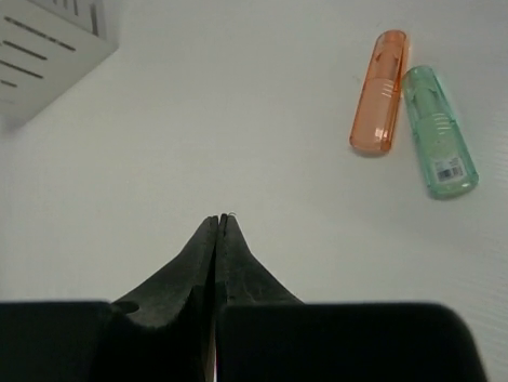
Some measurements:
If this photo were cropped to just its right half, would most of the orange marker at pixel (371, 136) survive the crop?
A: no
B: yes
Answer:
B
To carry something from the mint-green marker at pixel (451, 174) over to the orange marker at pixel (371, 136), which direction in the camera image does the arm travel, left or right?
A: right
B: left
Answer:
B
